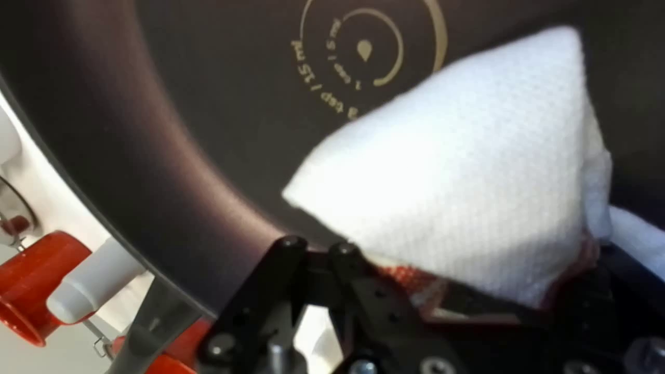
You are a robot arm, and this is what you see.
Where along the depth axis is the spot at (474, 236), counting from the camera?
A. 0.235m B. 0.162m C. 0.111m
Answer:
C
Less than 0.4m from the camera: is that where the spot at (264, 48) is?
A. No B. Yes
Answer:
B
